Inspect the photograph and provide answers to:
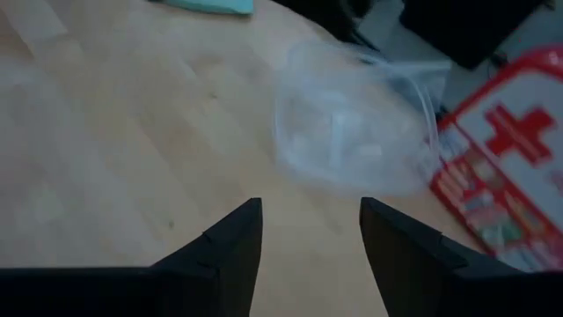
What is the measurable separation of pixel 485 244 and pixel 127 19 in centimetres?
48.7

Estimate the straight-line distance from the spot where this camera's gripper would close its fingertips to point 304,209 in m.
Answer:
0.176

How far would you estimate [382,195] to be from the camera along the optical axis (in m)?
0.308

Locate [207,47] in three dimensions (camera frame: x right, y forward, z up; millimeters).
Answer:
(-98, 364, 143)

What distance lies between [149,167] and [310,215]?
0.159m

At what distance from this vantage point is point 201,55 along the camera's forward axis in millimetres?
355

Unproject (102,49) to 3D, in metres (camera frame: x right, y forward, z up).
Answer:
(-0.210, 0.327, 0.127)

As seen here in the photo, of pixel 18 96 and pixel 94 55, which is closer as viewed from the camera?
pixel 18 96

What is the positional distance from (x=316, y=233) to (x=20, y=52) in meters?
0.363

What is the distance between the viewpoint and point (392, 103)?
386 millimetres

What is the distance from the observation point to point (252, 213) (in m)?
0.088

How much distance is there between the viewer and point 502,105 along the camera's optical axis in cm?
22.8

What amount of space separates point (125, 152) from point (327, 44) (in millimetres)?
308

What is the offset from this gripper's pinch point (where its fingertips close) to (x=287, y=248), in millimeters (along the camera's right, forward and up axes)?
(-8, 149, -61)

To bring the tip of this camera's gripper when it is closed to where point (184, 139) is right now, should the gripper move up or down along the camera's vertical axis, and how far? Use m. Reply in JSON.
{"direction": "up", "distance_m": 0.039}

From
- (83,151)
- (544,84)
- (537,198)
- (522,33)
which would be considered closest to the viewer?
(544,84)

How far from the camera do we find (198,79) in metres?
0.334

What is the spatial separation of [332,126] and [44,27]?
1.153 feet

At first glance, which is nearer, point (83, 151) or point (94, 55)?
point (83, 151)

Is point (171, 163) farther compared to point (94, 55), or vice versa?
point (94, 55)

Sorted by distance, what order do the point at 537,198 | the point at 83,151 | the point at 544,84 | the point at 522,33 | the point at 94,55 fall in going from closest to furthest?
the point at 544,84, the point at 537,198, the point at 83,151, the point at 94,55, the point at 522,33

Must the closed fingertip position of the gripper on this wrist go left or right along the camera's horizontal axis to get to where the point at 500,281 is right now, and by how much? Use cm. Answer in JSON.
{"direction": "right", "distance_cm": 2.4}

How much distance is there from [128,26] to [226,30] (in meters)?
0.121

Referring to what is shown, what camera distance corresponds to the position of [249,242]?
8.1 centimetres

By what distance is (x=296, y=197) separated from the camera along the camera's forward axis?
286mm

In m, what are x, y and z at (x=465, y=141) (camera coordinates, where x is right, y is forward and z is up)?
(0.169, 0.265, 0.017)

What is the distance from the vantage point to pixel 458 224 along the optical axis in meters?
0.308
